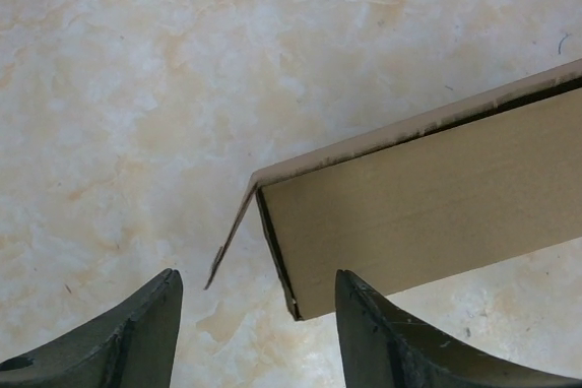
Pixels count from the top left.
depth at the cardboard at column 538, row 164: 186 mm
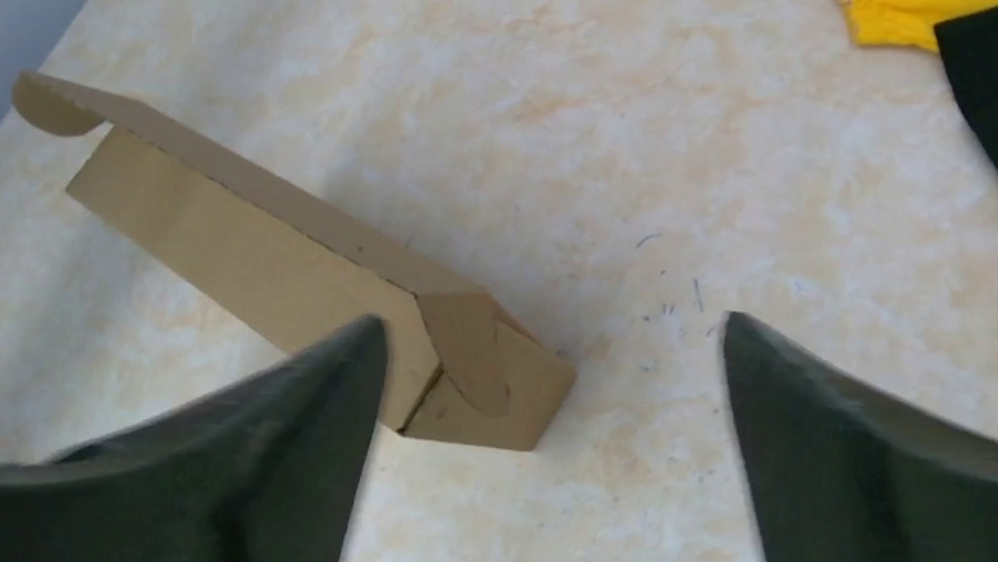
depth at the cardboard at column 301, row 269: 301 mm
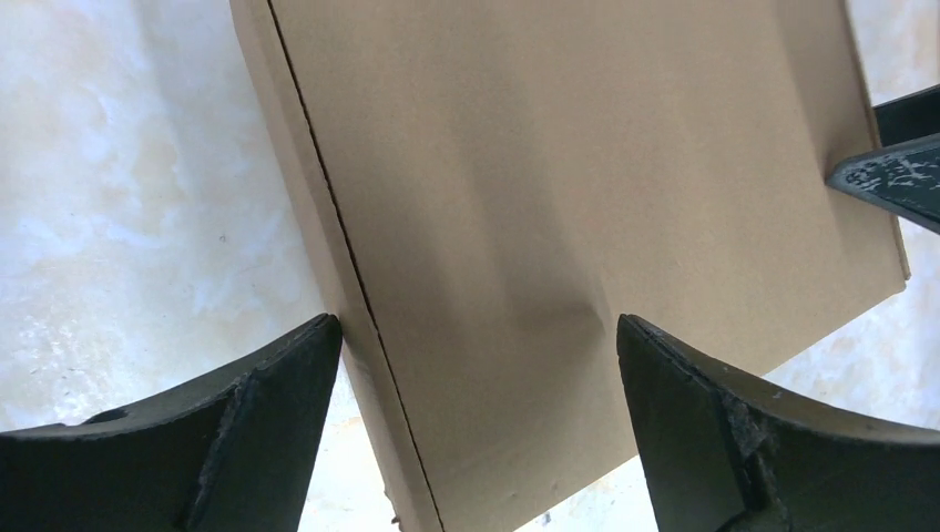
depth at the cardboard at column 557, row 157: 153 mm
